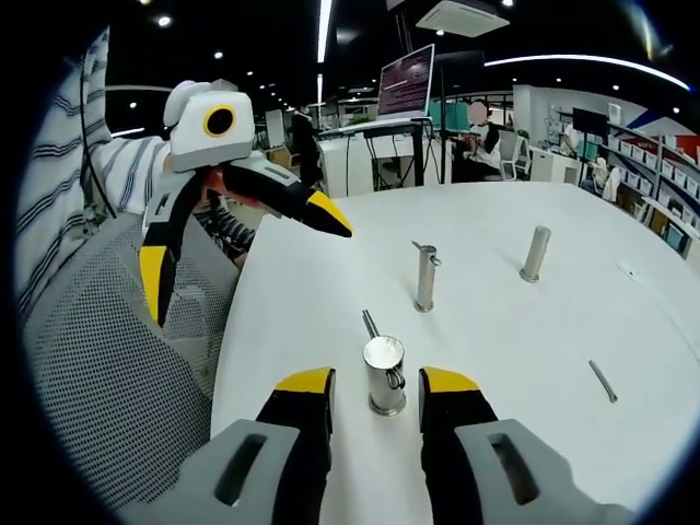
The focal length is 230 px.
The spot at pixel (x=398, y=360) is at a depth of 10 cm.
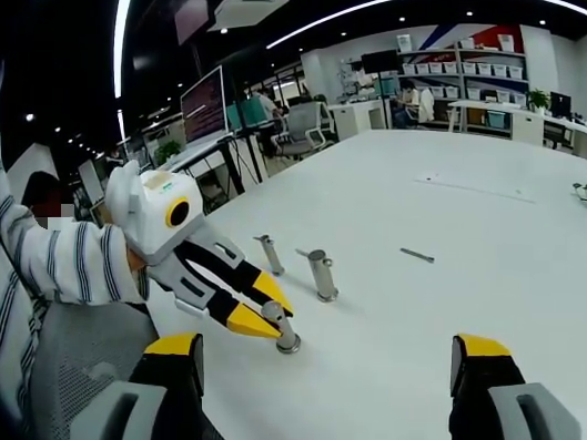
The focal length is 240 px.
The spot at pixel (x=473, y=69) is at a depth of 283 cm.
